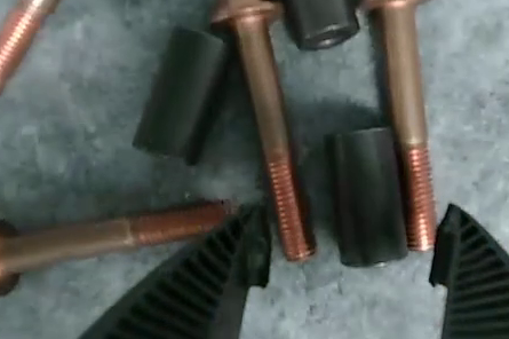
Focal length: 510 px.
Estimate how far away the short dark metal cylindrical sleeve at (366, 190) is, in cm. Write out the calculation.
Real size ≈ 3.3 cm
Endpoints: (360, 130), (374, 264)
Size in the image = √((374 - 360)² + (264 - 130)²) = 135 px
Depth = focal length · real size / size in the image = 510 · 3.3 / 135 = 12.5 cm
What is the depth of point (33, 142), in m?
0.15
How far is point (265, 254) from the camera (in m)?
0.12
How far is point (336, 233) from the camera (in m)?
0.14
